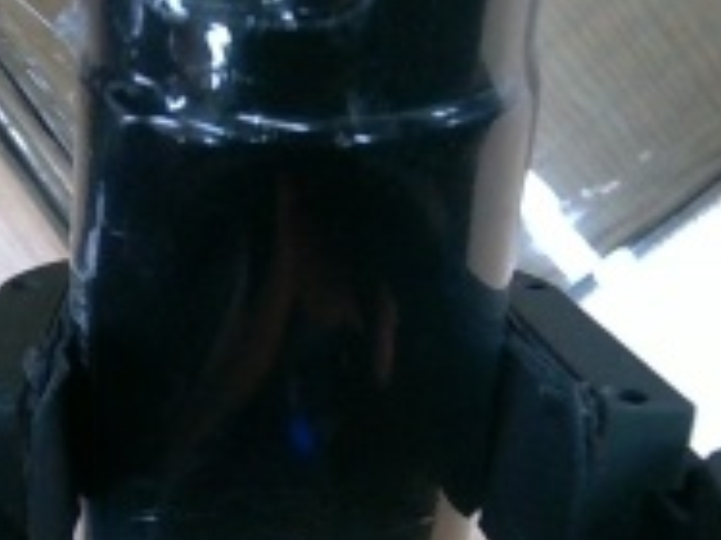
From this vantage point, how far off is the spot at pixel <213, 399>, in mm?
Approximately 70 mm.
How much further away from here is the spot at pixel <680, 260> than the spot at pixel <406, 287>, in mm?
Approximately 137 mm.
What's the camera depth reading for the spot at pixel <252, 256>, in mm?
Approximately 67 mm.
Find the distance between the spot at pixel <5, 364> and the camera. Measure in mm.
Approximately 71 mm.
Compute the depth of the spot at pixel <476, 406> in camera coordinates. Measure in mm.
Approximately 83 mm.
the depth at the spot at pixel <445, 86>, in mm?
Approximately 66 mm.
